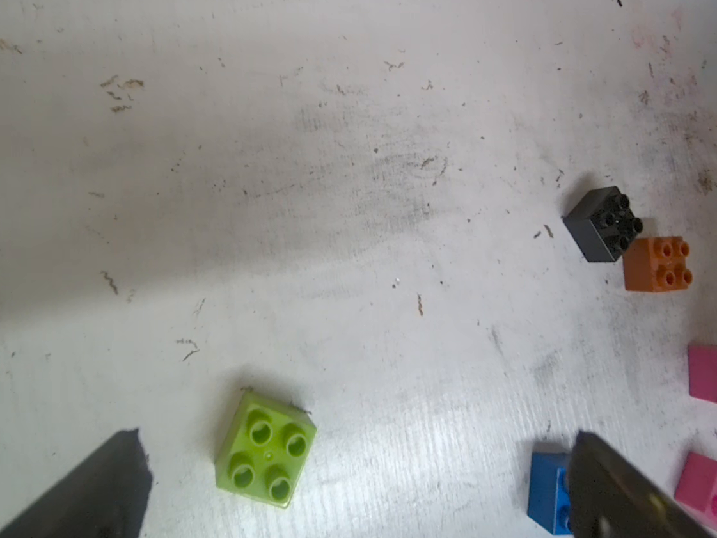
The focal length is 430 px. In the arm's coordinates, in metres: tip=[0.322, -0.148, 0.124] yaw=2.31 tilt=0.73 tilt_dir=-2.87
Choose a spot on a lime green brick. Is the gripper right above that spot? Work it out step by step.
Lime green brick: pixel (267, 450)
Where the gripper would land: (268, 369)
Error right in the image ≈ -0.002 m
Error up in the image ≈ -0.026 m
Image right, in the arm's axes = (cos(yaw), sin(yaw)) = (cos(2.31), sin(2.31)) = (-0.674, 0.739)
Image up, in the arm's axes = (-sin(yaw), cos(yaw)) = (-0.739, -0.674)
Move = error right × image right + error up × image up = -0.002 × (-0.674, 0.739) + (-0.026) × (-0.739, -0.674) = (0.021, 0.016) m
Goal = tip + move = (0.322, -0.148) + (0.021, 0.016) = (0.343, -0.132) m
Distance to move = √(0.021² + 0.016²) = 0.026 m
Lined up (within 0.02 m)? 0.026 ≥ 0.02, so no
